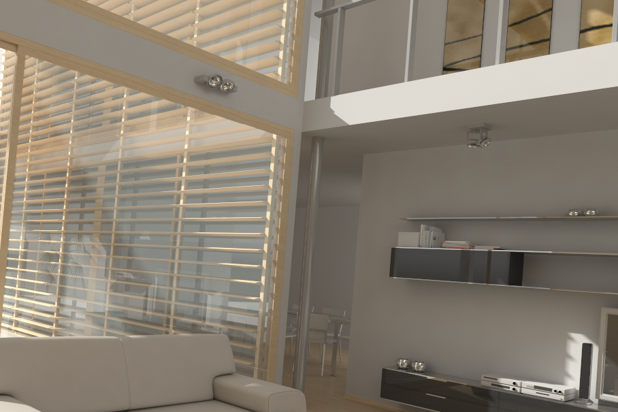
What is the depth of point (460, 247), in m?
5.64
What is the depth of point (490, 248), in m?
5.43
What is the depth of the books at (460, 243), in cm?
565.5
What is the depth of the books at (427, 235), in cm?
592.3
